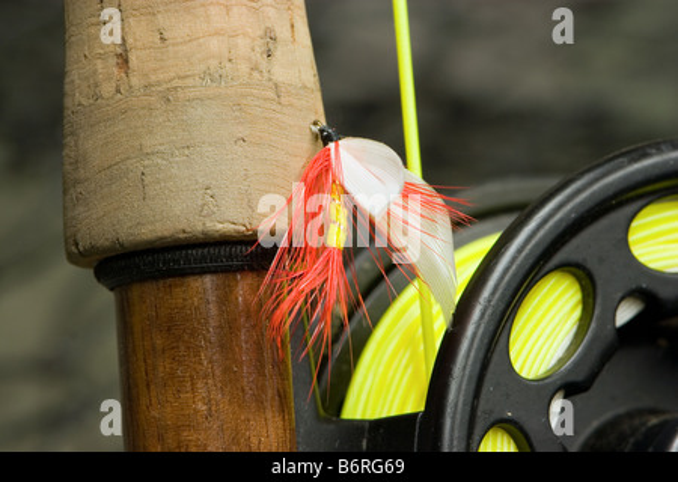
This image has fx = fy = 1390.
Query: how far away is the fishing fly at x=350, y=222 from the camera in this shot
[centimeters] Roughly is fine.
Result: About 15 cm
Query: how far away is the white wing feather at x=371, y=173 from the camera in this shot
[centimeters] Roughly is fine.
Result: About 14 cm
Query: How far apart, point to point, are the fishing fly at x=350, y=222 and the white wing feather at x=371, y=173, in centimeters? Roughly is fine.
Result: About 1 cm
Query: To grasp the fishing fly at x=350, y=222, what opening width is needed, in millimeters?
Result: About 20 mm
